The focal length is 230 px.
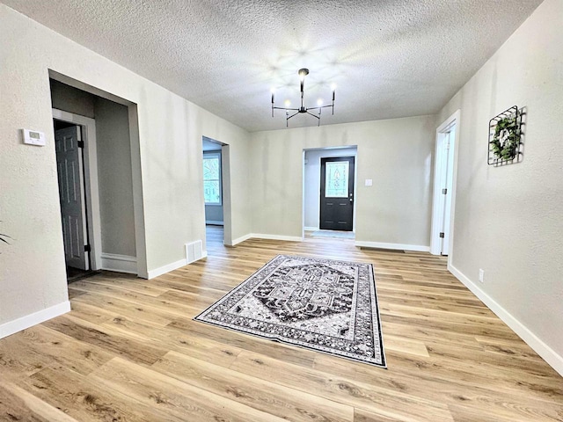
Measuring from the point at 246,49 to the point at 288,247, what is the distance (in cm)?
330

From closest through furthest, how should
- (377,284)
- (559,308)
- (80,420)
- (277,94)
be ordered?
1. (80,420)
2. (559,308)
3. (377,284)
4. (277,94)

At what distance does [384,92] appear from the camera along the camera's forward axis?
323 cm

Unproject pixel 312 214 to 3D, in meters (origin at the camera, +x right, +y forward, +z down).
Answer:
(0.90, 6.77, 0.09)

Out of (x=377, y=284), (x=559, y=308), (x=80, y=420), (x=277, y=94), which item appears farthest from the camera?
(x=277, y=94)

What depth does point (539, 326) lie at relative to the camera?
63.9 inches

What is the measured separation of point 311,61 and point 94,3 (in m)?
1.84

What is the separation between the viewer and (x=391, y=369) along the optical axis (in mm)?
1455

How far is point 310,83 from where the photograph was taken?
2984 millimetres

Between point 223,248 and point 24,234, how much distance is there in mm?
2900

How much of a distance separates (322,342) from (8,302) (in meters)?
2.43

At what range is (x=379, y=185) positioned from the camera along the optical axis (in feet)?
14.9

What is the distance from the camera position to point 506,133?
2.05 m

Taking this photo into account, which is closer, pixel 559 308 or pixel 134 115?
pixel 559 308

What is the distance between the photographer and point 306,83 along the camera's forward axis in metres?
2.99

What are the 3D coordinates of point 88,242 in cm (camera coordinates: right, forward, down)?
(-273, 331, 44)

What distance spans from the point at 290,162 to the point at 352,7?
3.45 meters

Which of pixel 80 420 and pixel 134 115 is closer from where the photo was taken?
pixel 80 420

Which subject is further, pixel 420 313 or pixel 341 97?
pixel 341 97

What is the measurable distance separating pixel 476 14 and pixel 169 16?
2.36 m

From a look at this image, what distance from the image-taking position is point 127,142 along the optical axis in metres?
3.05

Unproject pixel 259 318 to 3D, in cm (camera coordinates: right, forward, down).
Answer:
(-20, 205, 94)

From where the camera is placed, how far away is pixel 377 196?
4.57 meters
